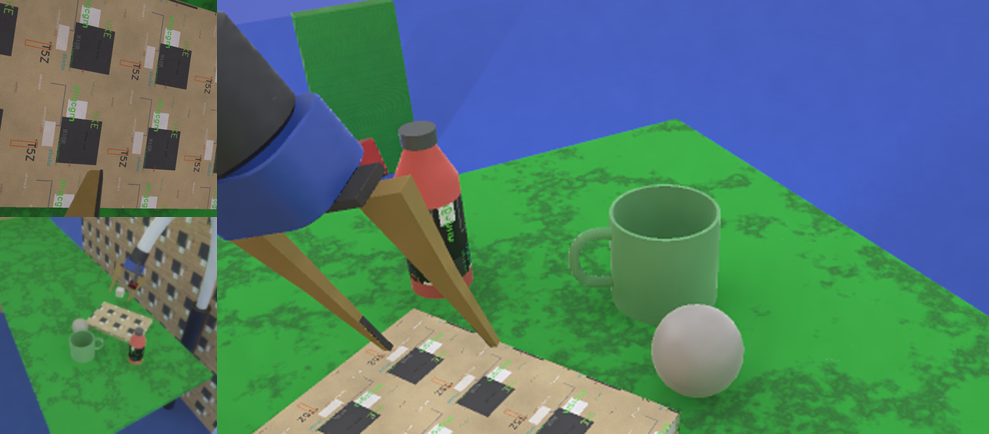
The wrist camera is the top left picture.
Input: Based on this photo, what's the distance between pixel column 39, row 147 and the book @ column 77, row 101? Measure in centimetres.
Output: Estimated: 4.0 centimetres.
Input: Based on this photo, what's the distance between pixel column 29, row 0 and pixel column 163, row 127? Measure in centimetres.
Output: Estimated: 13.2 centimetres.
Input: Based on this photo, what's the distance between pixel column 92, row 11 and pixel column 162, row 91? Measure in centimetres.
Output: Estimated: 8.0 centimetres.
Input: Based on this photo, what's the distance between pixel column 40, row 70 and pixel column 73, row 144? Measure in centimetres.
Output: Estimated: 5.5 centimetres.
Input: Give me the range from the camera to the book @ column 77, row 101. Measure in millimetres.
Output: Approximately 180 millimetres.
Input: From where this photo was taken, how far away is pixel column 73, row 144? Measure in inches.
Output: Its depth is about 7.1 inches.
